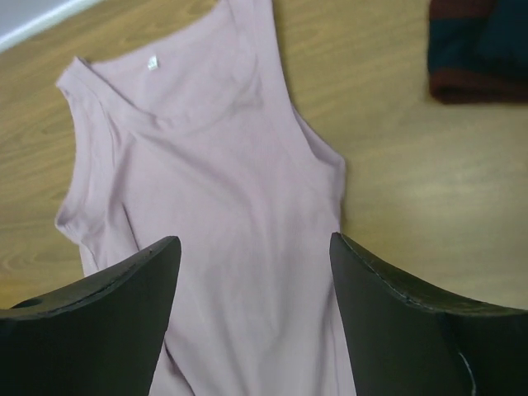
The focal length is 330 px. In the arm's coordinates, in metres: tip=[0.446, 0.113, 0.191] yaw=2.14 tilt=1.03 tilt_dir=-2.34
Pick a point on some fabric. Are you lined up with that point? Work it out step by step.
Fabric: at (196, 150)
Spot straight below the gripper: (325, 238)
Error right in the image ≈ -0.134 m
Error up in the image ≈ 0.095 m
Image right, in the arm's axes = (cos(yaw), sin(yaw)) = (cos(2.14), sin(2.14)) = (-0.539, 0.842)
Image up, in the arm's axes = (-sin(yaw), cos(yaw)) = (-0.842, -0.539)
Move = error right · image right + error up · image up = -0.134 · (-0.539, 0.842) + 0.095 · (-0.842, -0.539) = (-0.008, -0.164) m
Target = tip + move = (0.446, 0.113) + (-0.008, -0.164) = (0.438, -0.051) m
Length of the move = √((-0.008)² + (-0.164)²) = 0.164 m
Lined up (within 0.02 m)? 0.164 ≥ 0.02, so no
